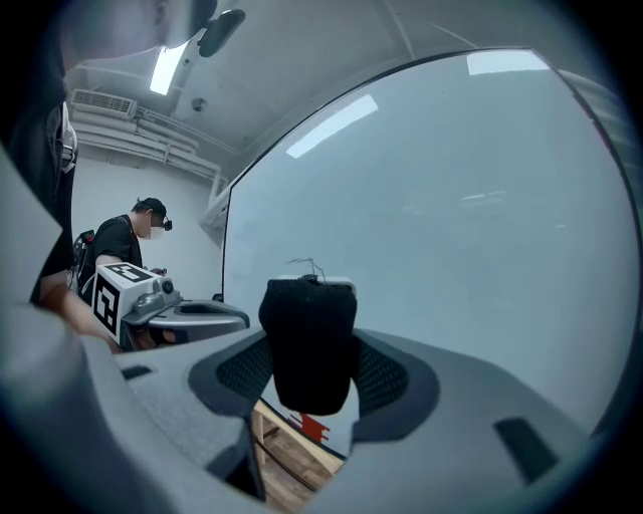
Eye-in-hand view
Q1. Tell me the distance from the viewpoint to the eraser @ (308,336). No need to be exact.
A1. Approximately 77 millimetres.

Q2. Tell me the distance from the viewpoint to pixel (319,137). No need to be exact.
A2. Approximately 338 millimetres.

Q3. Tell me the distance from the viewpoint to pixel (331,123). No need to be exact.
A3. Approximately 318 millimetres.

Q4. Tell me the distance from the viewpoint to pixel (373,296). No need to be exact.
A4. Approximately 236 millimetres.

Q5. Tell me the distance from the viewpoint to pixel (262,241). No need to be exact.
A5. Approximately 459 millimetres.

